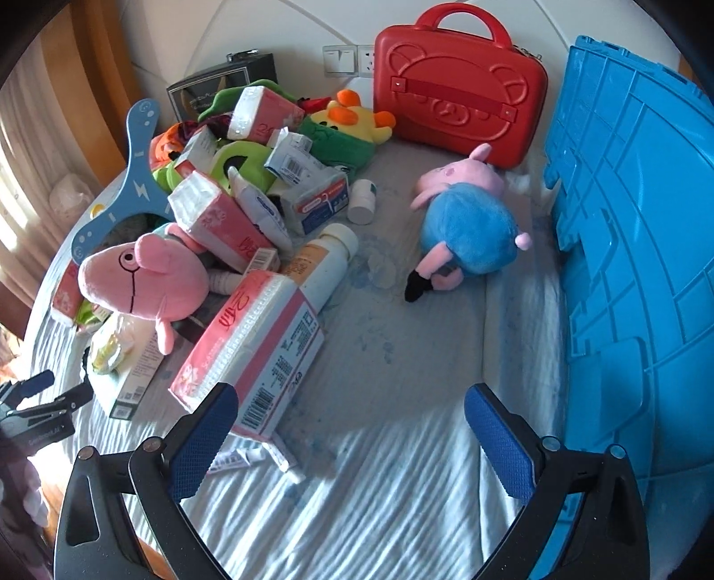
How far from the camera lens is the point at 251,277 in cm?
19.9

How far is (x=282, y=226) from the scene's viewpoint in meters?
0.284

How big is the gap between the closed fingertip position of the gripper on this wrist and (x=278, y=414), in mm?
111

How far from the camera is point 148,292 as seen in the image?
172 mm

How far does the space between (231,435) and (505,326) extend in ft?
0.959

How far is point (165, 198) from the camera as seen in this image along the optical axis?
28.9cm

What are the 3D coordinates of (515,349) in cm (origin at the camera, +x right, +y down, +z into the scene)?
(16.8, 4.6, 24.4)

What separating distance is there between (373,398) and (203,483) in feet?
0.612

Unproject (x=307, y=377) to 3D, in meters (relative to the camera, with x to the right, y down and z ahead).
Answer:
(-0.040, 0.067, 0.246)

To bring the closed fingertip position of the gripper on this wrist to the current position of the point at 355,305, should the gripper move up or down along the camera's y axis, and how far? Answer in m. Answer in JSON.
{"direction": "up", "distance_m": 0.035}

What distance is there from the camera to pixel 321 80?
0.492 meters

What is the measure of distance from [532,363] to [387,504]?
0.644ft

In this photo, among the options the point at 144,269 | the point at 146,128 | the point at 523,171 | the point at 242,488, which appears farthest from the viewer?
the point at 523,171

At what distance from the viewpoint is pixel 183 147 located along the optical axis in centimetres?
38.6

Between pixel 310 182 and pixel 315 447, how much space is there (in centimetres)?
28.0

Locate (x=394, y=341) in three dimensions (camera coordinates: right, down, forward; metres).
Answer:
(0.041, 0.035, 0.259)

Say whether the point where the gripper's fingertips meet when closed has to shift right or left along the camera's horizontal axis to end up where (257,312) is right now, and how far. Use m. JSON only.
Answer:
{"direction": "left", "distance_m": 0.064}

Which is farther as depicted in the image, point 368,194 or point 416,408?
point 368,194

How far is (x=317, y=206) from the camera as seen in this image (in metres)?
0.310

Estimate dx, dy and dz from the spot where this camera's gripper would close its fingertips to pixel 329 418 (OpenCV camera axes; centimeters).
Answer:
(-2.0, 6.3, 9.8)

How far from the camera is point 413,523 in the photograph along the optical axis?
17.4cm

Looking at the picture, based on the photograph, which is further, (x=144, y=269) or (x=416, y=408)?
(x=416, y=408)

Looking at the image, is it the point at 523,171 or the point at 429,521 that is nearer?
the point at 429,521

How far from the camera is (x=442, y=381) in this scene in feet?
0.778

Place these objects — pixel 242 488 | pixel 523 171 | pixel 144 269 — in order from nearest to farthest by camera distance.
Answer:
1. pixel 144 269
2. pixel 242 488
3. pixel 523 171

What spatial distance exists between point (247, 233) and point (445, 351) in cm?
22.6
